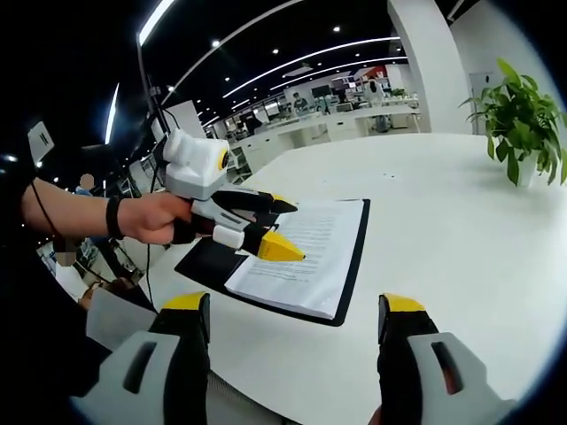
What's the depth of the page @ <309, 248> in this frame? [meters] Number only. 0.35
Of pixel <421, 337> and pixel <314, 235>, which has the smaller depth? pixel <421, 337>
Quick one: pixel <400, 333> nearer the lens than pixel <260, 107>? Write 1 for yes and 0 for no. 1
Find the difference in distance from the camera, pixel <370, 88> versus pixel <267, 136>. [meters] Number only. 0.59
What distance separates pixel <185, 111> from the camera? [meters] Number only. 3.79
What is the direct line distance between pixel <185, 111> and the page @ <309, 248>? [meters] Number only. 5.27
Measure the straight-line distance from pixel <260, 107> to pixel <400, 333>. [meters] Number only. 6.33
